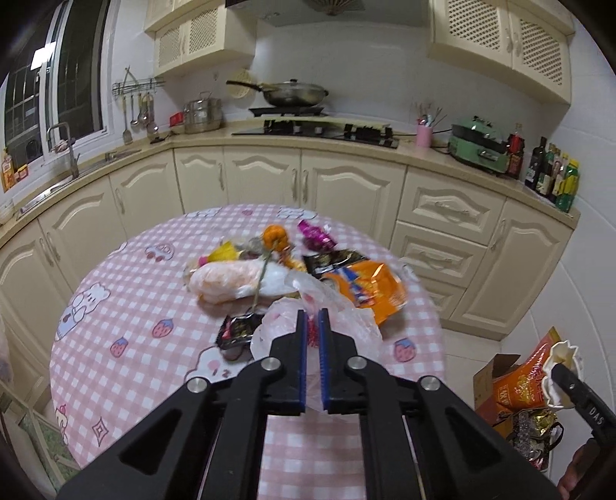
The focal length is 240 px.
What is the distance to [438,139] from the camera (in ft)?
3.362

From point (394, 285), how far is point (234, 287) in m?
0.179

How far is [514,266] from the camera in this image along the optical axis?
28.73 inches

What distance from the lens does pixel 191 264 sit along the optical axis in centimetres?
33.3

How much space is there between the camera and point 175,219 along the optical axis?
456 millimetres

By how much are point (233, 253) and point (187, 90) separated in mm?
2009

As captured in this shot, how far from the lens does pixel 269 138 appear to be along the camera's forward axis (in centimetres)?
87.3

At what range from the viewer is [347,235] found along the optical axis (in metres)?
0.413

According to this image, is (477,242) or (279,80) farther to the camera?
(279,80)

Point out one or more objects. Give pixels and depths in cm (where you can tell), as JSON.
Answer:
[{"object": "orange snack bag", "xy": [370, 285], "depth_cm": 28.0}, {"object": "black wrapper", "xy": [238, 329], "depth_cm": 22.2}, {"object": "white-and-orange bag", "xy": [230, 279], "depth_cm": 25.2}, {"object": "small orange fruit", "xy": [273, 237], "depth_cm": 31.2}, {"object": "crumpled clear plastic bag", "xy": [354, 319]}, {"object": "purple wrapper", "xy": [316, 237], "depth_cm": 35.5}]

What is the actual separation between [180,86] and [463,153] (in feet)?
6.822

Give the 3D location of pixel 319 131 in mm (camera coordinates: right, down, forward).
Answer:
(38, -521, 882)

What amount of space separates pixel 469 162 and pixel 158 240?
1053mm

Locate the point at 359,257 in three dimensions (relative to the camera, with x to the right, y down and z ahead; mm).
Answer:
(70, 0, 336)

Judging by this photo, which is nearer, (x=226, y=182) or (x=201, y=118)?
(x=226, y=182)

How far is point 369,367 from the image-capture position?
0.071m

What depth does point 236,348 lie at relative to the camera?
0.227m

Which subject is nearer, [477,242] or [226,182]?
[477,242]
